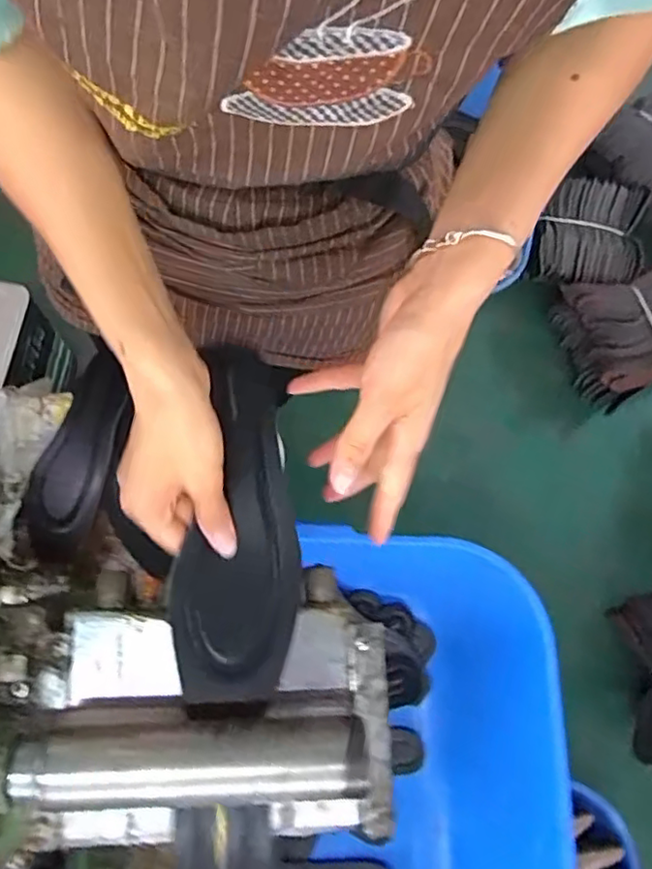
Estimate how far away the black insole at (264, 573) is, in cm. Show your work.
Edge pixels: (254, 351), (210, 706)
Real size ≈ 22.4 cm
Apparent size = √((254 - 210)² + (706 - 351)²) = 358 px
Focal length ≈ 610 px
Depth = focal length · real size / apparent size = 610 · 22.4 / 358 = 38.2 cm
